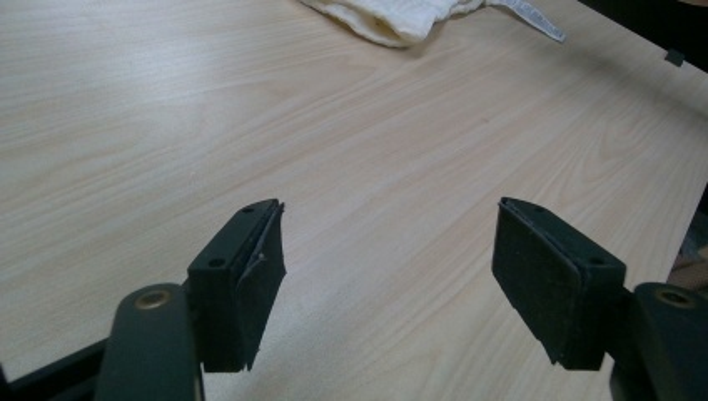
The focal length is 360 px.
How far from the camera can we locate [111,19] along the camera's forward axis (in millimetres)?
246

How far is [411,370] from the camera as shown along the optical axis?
153 mm

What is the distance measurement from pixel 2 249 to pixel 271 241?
133 millimetres

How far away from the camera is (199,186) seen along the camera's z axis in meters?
0.18

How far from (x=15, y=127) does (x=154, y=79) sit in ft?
0.24

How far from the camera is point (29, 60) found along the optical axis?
0.21 m

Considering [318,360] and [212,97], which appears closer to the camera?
[318,360]

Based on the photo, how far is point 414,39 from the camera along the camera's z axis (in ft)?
0.98

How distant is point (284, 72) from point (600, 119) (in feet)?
0.90

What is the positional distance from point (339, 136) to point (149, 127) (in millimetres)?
107

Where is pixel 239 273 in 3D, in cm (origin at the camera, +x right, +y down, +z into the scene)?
(-2.3, 1.4, 7.1)

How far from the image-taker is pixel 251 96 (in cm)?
23.1

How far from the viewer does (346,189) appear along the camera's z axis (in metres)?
0.20

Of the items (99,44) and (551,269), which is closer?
(551,269)

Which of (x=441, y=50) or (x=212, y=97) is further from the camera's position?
(x=441, y=50)

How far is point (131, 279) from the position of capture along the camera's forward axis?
149mm

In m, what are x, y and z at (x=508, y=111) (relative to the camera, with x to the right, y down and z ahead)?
(0.124, -0.072, 0.291)
